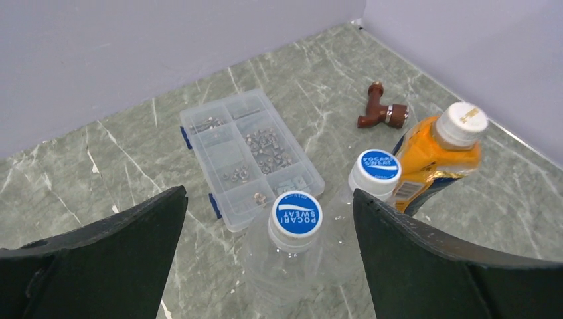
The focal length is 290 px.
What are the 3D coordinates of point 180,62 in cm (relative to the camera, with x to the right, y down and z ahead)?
(-16.9, -16.7, 48.3)

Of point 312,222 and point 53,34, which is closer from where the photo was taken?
point 312,222

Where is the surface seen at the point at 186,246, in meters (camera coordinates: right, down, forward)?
(-0.118, 0.106, 0.356)

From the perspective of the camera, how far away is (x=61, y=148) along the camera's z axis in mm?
421

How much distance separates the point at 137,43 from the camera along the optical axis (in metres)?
0.42

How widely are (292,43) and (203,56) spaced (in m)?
0.20

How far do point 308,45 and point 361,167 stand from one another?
0.49 m

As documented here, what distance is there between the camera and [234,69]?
0.55m

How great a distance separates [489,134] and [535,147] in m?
0.11

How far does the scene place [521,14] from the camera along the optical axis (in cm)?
46.1

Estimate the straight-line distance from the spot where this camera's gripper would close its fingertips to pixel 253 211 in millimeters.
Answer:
202

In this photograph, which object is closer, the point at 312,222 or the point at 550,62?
the point at 312,222

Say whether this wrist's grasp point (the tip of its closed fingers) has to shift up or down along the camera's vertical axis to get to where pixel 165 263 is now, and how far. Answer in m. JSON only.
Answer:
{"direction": "down", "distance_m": 0.027}

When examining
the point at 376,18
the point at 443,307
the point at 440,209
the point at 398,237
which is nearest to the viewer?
the point at 443,307

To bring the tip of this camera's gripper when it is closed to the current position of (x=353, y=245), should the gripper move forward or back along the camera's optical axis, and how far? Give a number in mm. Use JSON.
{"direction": "forward", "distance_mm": 86}

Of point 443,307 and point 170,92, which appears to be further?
point 170,92

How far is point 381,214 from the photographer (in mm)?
107

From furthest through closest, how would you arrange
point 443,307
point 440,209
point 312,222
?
1. point 440,209
2. point 312,222
3. point 443,307

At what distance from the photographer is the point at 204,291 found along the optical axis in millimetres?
328

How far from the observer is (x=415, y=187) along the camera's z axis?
0.850ft

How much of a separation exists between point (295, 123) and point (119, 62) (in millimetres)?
283

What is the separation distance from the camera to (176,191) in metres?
0.14

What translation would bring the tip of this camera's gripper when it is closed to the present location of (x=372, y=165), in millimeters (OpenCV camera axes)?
(66, -14, 39)

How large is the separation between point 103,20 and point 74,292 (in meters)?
0.41

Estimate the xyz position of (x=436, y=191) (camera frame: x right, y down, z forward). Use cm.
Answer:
(14.7, 2.8, 26.8)

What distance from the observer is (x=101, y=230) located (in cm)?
8.8

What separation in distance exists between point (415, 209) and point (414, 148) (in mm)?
93
